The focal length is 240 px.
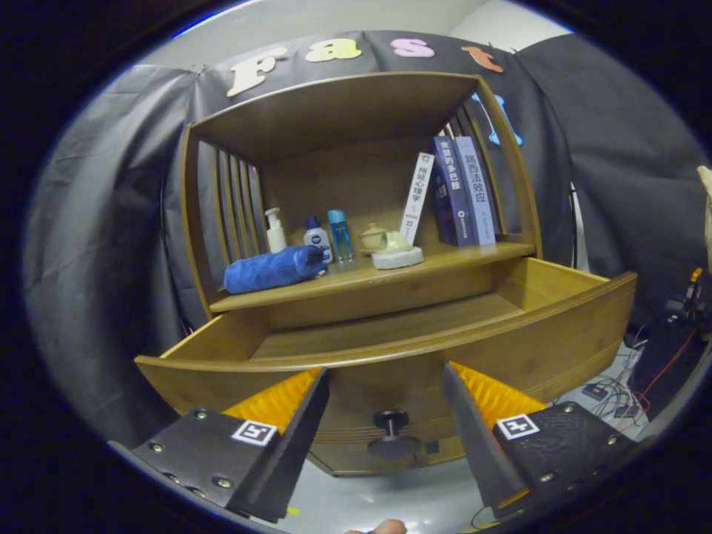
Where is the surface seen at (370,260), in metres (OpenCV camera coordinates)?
(0.030, -0.016, 0.518)

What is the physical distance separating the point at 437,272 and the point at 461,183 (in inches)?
9.59

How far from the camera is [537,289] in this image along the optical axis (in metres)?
0.289

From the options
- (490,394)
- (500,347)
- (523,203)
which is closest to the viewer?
(490,394)

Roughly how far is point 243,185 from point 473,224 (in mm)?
548

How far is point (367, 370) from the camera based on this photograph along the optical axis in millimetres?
145

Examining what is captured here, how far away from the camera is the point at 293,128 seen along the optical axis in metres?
0.456

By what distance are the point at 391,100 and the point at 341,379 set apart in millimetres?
546

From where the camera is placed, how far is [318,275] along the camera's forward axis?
16.31 inches

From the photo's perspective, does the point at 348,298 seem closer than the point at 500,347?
No

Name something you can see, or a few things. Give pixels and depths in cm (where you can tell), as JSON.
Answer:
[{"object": "rolled blue towel", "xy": [272, 268], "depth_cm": 37.9}, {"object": "countertop", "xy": [454, 260], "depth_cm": 32.5}, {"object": "round dark knob", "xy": [392, 433]}, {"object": "small teapot", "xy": [372, 236], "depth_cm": 55.4}]

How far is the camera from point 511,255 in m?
0.309

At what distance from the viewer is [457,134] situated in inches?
17.91

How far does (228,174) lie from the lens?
1.484 feet

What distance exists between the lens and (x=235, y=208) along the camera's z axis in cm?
51.2

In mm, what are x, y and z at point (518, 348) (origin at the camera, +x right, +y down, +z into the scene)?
(118, 69, 139)

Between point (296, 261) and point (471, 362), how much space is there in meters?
0.308
